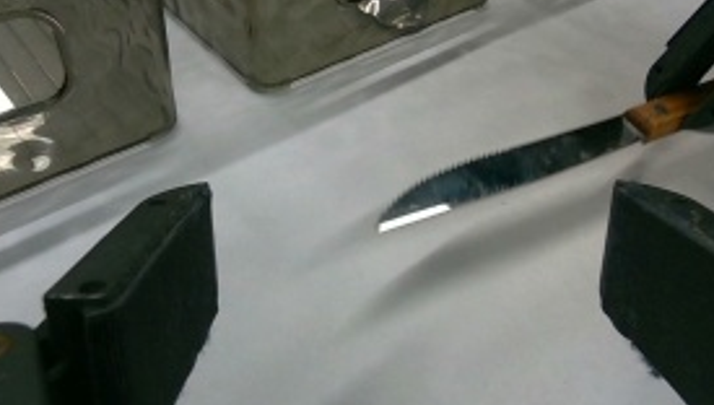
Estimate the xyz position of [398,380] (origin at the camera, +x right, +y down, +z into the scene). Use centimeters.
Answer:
(1.1, 4.8, 15.3)

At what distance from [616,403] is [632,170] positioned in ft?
0.34

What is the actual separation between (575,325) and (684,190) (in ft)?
0.29

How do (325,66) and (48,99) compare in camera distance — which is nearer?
(48,99)

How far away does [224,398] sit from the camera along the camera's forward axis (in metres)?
0.14

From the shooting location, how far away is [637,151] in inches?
9.05

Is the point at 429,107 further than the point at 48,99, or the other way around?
the point at 429,107

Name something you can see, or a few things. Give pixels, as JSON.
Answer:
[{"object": "serrated steel blade", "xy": [504, 170]}]

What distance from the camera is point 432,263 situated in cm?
18.0

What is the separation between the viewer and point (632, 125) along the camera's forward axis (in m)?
0.19

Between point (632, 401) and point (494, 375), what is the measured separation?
39 mm

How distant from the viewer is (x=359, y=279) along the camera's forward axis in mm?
173

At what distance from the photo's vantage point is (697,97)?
0.20 m

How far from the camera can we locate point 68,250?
0.554 ft

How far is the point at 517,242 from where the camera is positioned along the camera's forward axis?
0.19m

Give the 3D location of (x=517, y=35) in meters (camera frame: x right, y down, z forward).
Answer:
(0.082, -0.086, 0.282)

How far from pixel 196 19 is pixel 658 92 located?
0.18 m

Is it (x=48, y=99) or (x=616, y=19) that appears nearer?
(x=48, y=99)
